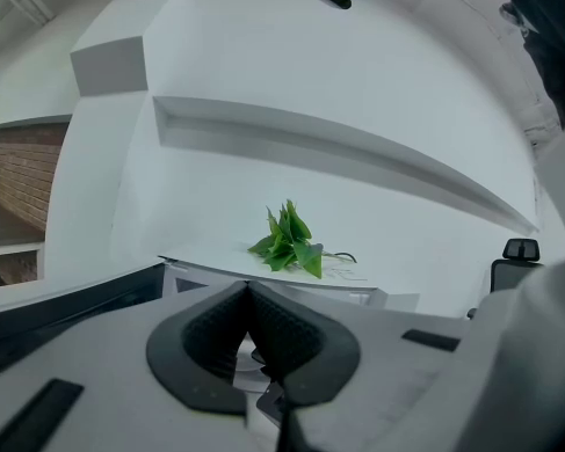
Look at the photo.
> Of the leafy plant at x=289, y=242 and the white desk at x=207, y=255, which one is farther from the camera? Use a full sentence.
Of the white desk at x=207, y=255 and the leafy plant at x=289, y=242, the more distant from the viewpoint is the leafy plant.
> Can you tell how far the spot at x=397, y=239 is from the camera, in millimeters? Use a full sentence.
From where the picture was taken, the spot at x=397, y=239 is about 846 millimeters away.
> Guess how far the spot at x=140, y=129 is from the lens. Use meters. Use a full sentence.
The spot at x=140, y=129 lies at roughly 0.420 meters from the camera.
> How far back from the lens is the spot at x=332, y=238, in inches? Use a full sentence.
The depth of the spot at x=332, y=238 is 30.0 inches.
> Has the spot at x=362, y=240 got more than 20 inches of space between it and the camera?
yes
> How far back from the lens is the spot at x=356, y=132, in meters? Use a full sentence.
The z-distance from the camera to the spot at x=356, y=132 is 0.617 meters.
